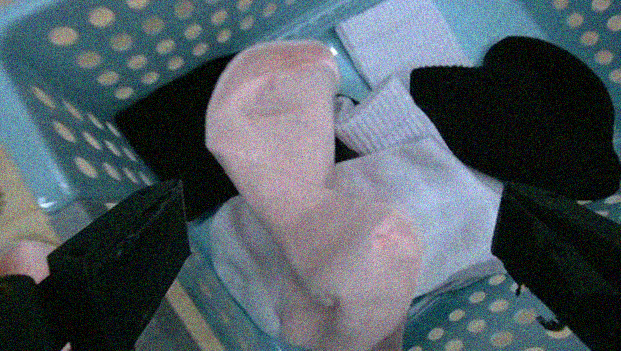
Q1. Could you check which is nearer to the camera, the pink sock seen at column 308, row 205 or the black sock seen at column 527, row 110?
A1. The pink sock

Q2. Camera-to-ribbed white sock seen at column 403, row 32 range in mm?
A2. ~203mm

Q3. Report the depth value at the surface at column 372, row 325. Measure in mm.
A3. ~154mm

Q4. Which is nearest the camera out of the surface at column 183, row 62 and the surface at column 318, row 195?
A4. The surface at column 318, row 195

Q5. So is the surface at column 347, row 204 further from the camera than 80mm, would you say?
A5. Yes

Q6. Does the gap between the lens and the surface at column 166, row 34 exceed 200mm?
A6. No

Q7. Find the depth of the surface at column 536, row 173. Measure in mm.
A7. ~163mm

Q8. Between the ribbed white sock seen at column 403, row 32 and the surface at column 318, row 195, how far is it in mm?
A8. ~132mm

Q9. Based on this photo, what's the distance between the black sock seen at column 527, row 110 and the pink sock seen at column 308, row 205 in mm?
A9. ~128mm

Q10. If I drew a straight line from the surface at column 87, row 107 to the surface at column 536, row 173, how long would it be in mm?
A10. ~222mm

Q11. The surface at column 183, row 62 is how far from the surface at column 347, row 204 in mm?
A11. ~115mm

